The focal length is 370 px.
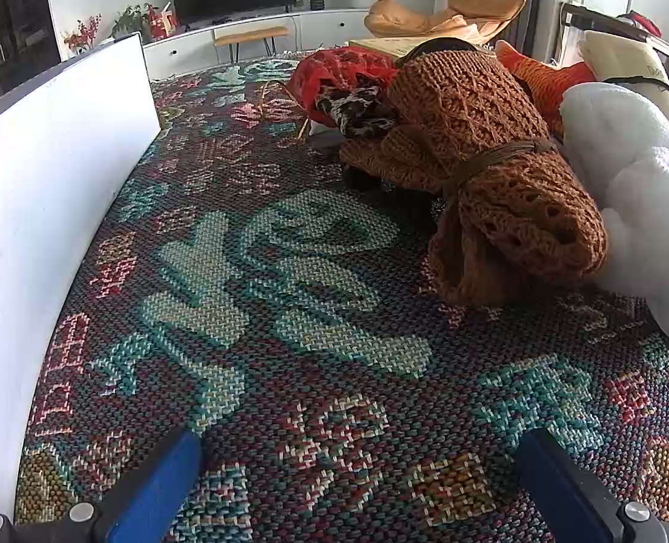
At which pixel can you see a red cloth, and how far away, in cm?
[346,71], 15.3 cm

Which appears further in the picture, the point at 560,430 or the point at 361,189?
the point at 361,189

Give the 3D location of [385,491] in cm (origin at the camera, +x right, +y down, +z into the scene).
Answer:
(1.4, 6.2, 9.2)

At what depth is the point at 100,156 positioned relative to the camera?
0.629ft

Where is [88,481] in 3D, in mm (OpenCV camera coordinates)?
(-87, 68, 92)

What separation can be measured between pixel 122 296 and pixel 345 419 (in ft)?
0.379

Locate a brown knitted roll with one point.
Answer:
(497, 168)

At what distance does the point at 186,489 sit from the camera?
87mm

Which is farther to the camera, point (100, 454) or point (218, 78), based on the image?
point (218, 78)

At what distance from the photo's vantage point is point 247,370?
123mm

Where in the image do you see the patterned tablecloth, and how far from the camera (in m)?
[291, 332], 0.134 m

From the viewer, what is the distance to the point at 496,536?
7.8 cm

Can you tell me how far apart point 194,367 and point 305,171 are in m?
0.135

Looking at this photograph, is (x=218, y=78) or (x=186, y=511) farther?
(x=218, y=78)

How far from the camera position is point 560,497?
0.217ft

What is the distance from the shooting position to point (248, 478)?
0.312 feet

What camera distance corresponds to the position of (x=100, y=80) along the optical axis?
0.596ft

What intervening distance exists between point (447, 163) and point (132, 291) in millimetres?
141

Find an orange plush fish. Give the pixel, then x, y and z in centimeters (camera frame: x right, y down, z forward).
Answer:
[545,77], at (17.0, -17.0, 24.5)

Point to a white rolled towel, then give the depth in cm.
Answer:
(654,210), 10.4 cm

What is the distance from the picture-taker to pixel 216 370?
12.3cm

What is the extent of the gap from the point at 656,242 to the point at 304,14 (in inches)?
108.56
